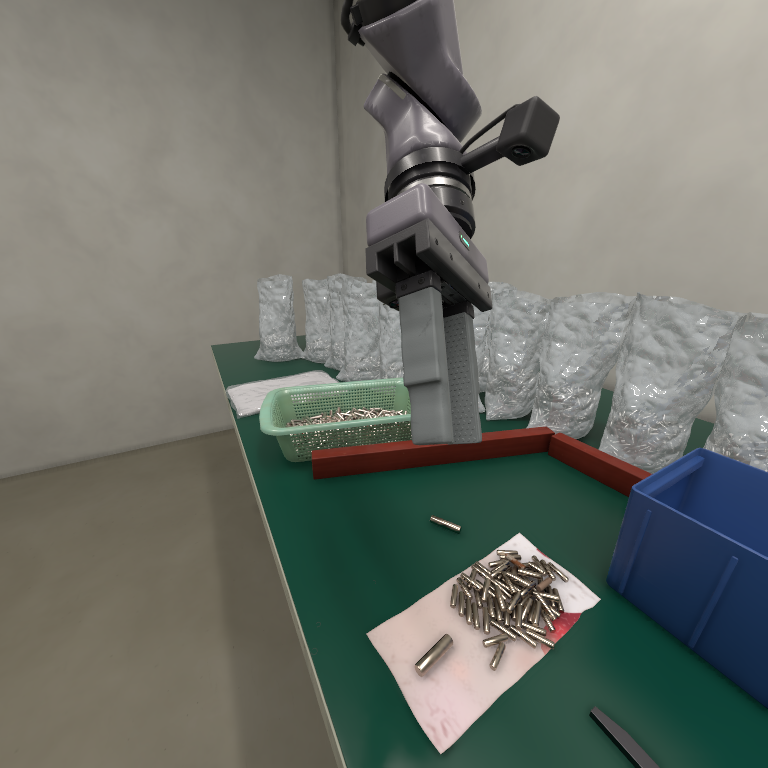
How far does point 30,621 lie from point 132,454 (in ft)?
3.31

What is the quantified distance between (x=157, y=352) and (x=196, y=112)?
1239 mm

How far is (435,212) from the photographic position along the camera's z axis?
0.664ft

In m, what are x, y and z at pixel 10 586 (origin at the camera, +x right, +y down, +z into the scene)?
(-1.307, 0.708, 1.176)

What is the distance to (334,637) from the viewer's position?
310 millimetres

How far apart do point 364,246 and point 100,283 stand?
1369mm

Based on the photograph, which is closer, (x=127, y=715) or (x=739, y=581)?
(x=739, y=581)

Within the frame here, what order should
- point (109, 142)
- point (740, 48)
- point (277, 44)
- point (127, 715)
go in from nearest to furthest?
1. point (740, 48)
2. point (127, 715)
3. point (109, 142)
4. point (277, 44)

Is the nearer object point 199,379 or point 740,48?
point 740,48

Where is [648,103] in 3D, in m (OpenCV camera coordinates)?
(0.572, -0.607, 0.727)

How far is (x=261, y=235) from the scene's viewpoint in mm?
1969

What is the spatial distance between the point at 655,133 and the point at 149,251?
2072 mm

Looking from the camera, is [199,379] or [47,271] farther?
[199,379]

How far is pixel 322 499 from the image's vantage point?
19.05 inches

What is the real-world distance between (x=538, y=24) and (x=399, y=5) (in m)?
1.07

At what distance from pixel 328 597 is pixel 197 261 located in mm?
2008

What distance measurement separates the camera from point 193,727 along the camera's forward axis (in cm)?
82.8

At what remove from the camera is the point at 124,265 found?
1710mm

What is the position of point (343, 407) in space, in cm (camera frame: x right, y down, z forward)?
(-8.5, 5.0, 70.8)

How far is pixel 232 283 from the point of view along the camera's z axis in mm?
1974

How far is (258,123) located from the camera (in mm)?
1795

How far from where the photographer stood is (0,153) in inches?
55.18

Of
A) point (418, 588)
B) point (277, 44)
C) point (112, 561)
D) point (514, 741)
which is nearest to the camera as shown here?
point (514, 741)
